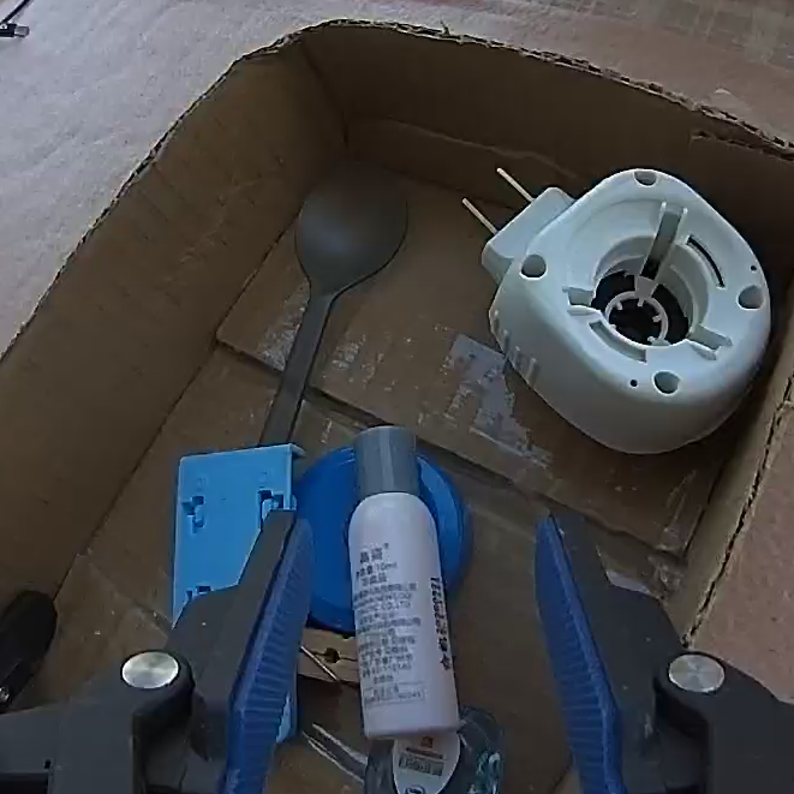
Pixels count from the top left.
Would you mind estimating how wide the white bottle is (centimeters)? Digits only.
=> 2.0
Can you tell me which is farther away, the white bottle or the cardboard box?
=> cardboard box
